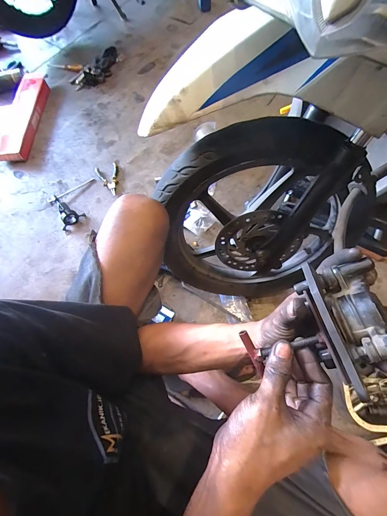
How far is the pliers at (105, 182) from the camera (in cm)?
100.0
